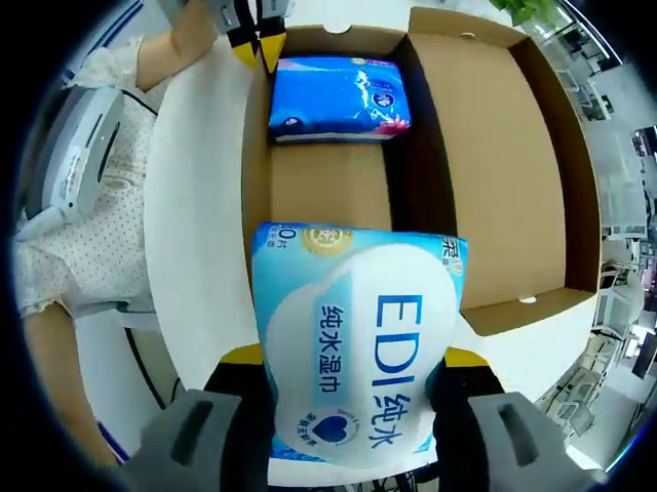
<question>I want to know how far the spot at pixel (356, 353) is from the camera. Reply in plain English.</question>
<answer>Approximately 66 mm.</answer>
<question>Please report the distance between the lens and the spot at pixel (336, 341). Reply in plain English.</question>
<answer>66 mm or so.</answer>
<question>How far is the spot at pixel (277, 136) away from the spot at pixel (336, 341)? Reply in plain English.</question>
<answer>approx 194 mm</answer>
<question>Distance of the spot at pixel (277, 136) from the lens? Reply in plain English.</question>
<answer>Roughly 183 mm from the viewpoint.</answer>
